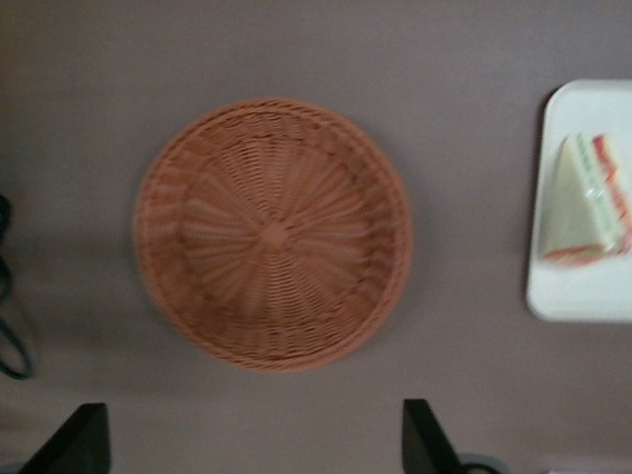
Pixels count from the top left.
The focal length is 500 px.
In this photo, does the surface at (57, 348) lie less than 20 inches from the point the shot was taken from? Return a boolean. false
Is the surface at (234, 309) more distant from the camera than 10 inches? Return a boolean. true
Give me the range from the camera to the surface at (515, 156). 21.9 inches
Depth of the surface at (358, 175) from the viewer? 21.4 inches
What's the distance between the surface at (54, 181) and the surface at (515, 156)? 20.8 inches
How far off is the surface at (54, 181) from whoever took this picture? 23.0 inches
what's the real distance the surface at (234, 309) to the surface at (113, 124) 10.0 inches
